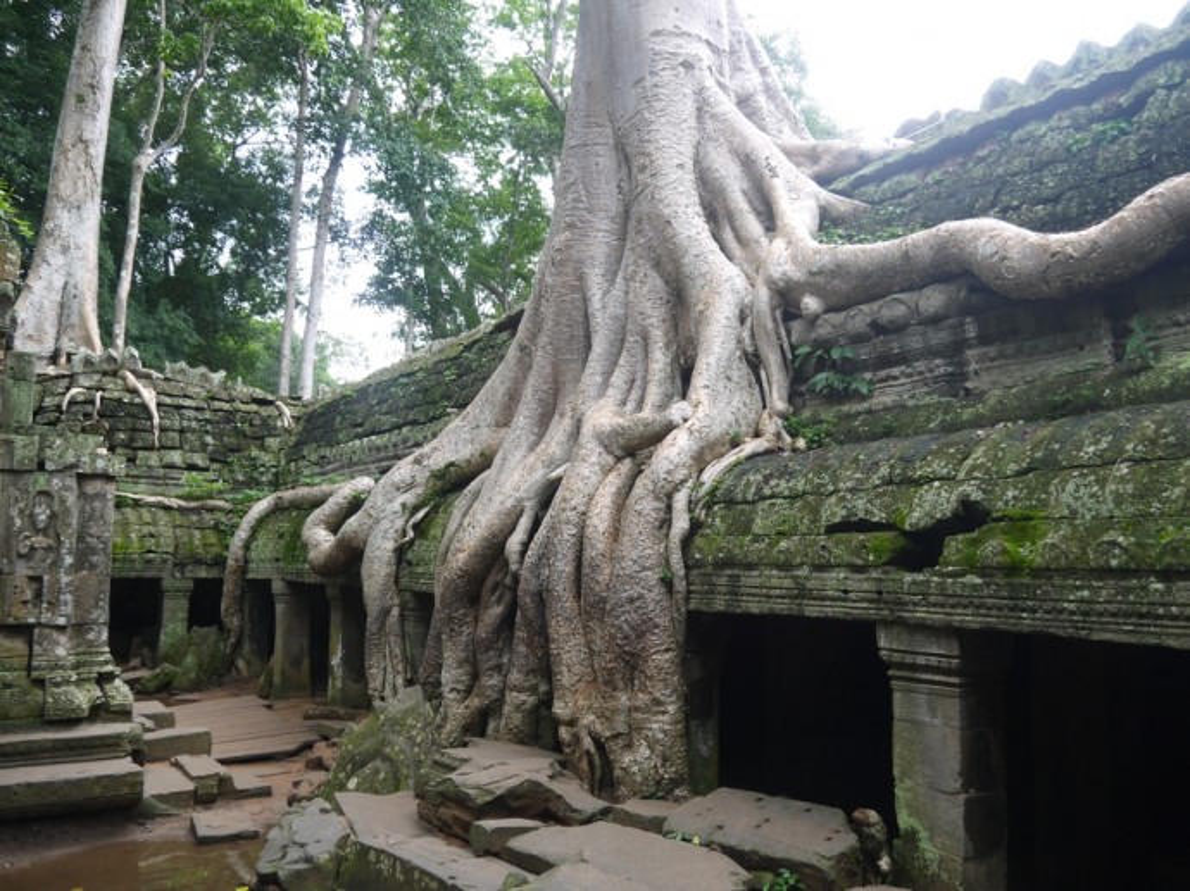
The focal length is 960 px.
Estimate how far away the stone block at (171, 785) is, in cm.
583.2
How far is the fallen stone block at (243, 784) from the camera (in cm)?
617.6
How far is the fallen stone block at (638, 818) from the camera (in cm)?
388.7
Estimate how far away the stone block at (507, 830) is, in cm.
380.9
